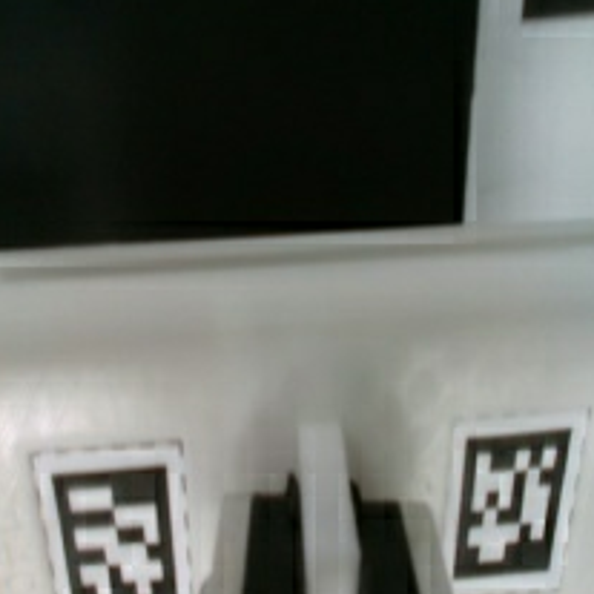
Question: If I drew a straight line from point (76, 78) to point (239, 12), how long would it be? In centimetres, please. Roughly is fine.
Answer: 4 centimetres

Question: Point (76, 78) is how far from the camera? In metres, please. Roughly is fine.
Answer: 0.10 metres

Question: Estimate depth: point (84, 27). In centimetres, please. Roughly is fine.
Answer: 10 centimetres

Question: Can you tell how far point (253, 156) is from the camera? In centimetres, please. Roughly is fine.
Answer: 11 centimetres

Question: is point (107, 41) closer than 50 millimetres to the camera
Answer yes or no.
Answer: no

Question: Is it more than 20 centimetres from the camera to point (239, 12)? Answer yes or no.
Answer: no

